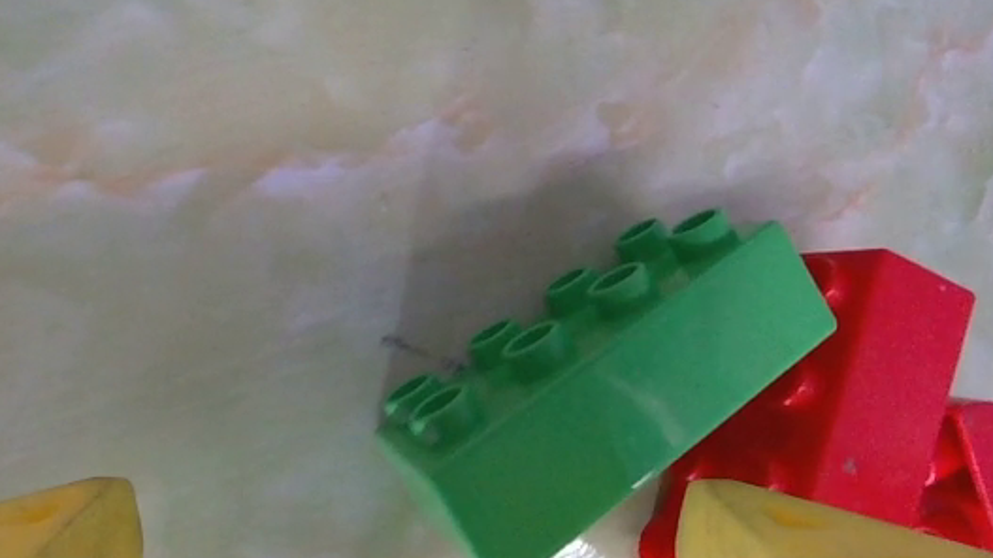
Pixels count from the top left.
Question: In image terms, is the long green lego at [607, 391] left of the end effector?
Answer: no

